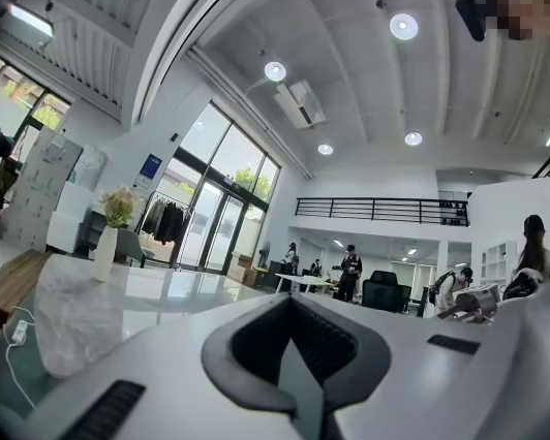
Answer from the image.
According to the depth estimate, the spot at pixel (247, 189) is 5.10 metres from the camera.
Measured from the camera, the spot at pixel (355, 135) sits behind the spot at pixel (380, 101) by 1.54 metres.
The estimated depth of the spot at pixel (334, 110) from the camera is 4.43 metres.
